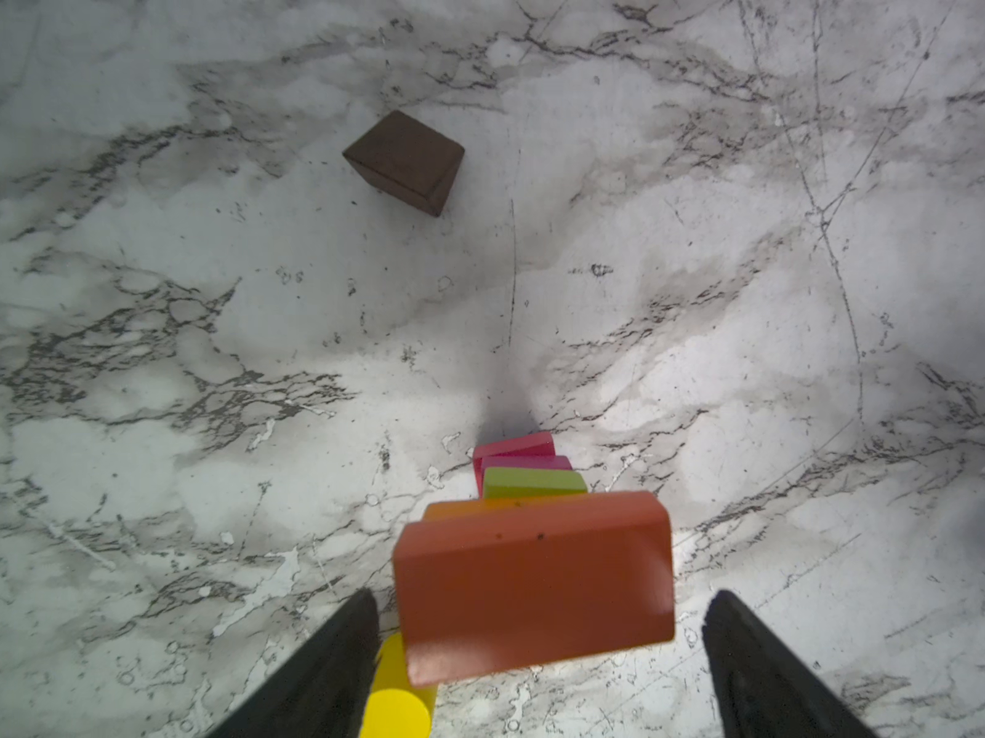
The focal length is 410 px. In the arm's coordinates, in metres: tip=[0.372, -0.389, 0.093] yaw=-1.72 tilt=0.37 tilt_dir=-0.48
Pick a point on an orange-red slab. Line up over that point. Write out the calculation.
Orange-red slab: pixel (534, 582)
Where the gripper would land: (538, 618)
Offset right in the picture: about -0.002 m
Offset up in the picture: about 0.011 m
Picture right, in the arm's axes = (cos(yaw), sin(yaw)) = (cos(-1.72), sin(-1.72)) = (-0.149, -0.989)
Picture up, in the arm's axes = (-sin(yaw), cos(yaw)) = (0.989, -0.149)
Move = offset right * picture right + offset up * picture up = -0.002 * (-0.149, -0.989) + 0.011 * (0.989, -0.149) = (0.011, 0.000) m
Target = tip + move = (0.372, -0.389) + (0.011, 0.000) = (0.383, -0.389) m
Length of the move = sqrt(0.011^2 + 0.000^2) = 0.011 m
Lined up before the move (within 0.02 m)? 0.011 < 0.02, so yes
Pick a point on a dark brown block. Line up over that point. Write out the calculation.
Dark brown block: pixel (404, 160)
Where the gripper would land: (538, 618)
Offset right in the picture: about -0.037 m
Offset up in the picture: about 0.114 m
Picture right, in the arm's axes = (cos(yaw), sin(yaw)) = (cos(-1.72), sin(-1.72)) = (-0.149, -0.989)
Picture up, in the arm's axes = (-sin(yaw), cos(yaw)) = (0.989, -0.149)
Move = offset right * picture right + offset up * picture up = -0.037 * (-0.149, -0.989) + 0.114 * (0.989, -0.149) = (0.118, 0.020) m
Target = tip + move = (0.372, -0.389) + (0.118, 0.020) = (0.490, -0.369) m
Length of the move = sqrt(0.118^2 + 0.020^2) = 0.120 m
Lined up before the move (within 0.02 m)? 0.120 >= 0.02, so no
